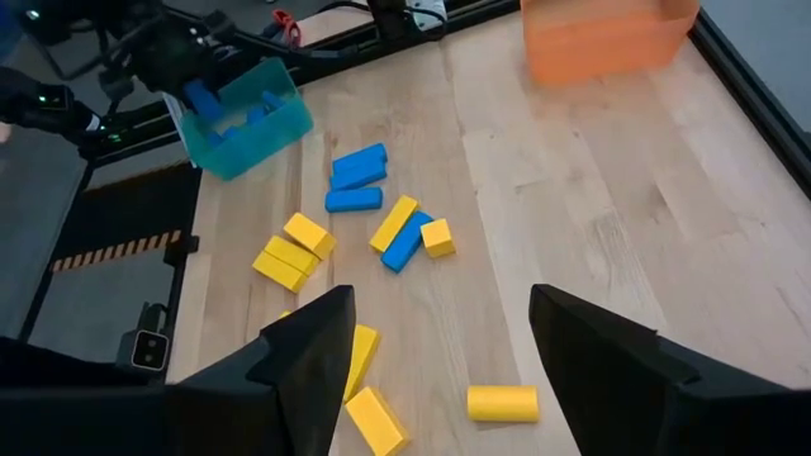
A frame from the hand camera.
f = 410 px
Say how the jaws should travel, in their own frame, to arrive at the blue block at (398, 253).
left by 2.1 cm, down by 13.5 cm, forward by 33.3 cm

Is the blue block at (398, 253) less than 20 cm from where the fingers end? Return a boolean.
false

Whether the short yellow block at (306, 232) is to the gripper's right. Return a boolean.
false

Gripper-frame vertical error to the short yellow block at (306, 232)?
down by 12.5 cm

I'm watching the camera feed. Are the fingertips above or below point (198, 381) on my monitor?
above

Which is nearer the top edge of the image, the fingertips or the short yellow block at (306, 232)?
the short yellow block at (306, 232)

